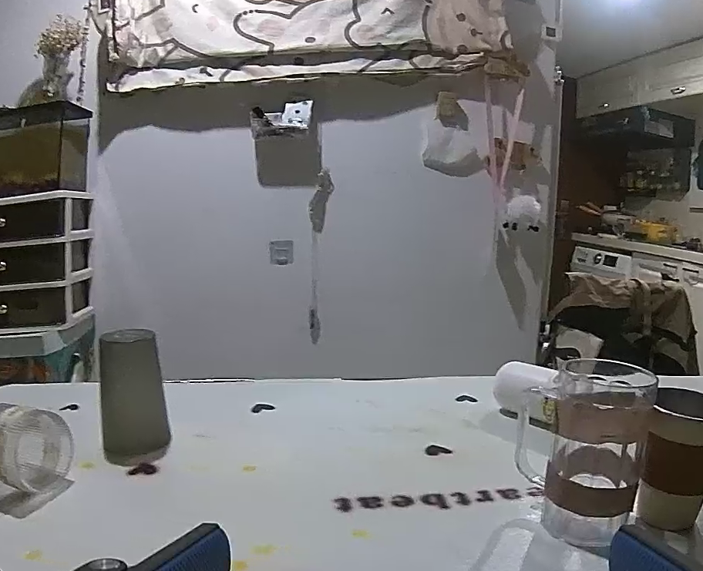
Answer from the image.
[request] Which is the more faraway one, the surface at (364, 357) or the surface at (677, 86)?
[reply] surface at (677, 86)
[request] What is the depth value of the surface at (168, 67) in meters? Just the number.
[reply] 1.24
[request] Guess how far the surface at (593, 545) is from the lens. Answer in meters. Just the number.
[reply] 0.37
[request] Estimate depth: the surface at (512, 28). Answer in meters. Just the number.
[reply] 1.32
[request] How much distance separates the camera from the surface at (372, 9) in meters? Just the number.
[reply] 1.27
